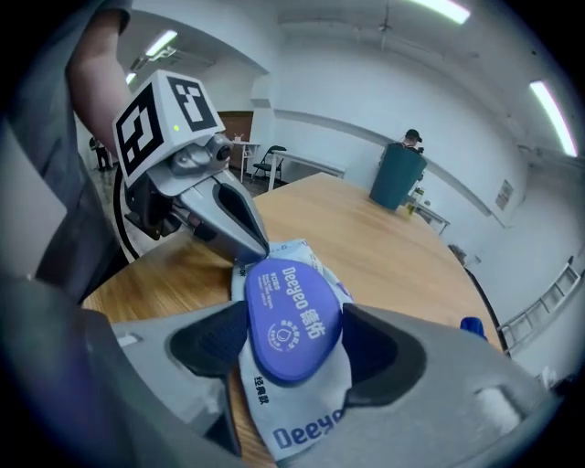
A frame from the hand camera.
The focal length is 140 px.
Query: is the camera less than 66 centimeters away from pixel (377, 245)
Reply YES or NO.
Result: YES.
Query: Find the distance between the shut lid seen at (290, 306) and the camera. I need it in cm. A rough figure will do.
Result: 10 centimeters.
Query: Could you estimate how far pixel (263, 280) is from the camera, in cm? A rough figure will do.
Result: 11 centimeters.
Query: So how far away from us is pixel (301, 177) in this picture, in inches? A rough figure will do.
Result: 102 inches.
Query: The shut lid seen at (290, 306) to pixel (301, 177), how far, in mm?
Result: 2755 millimeters.
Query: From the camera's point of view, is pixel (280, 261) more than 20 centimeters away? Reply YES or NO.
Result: NO.
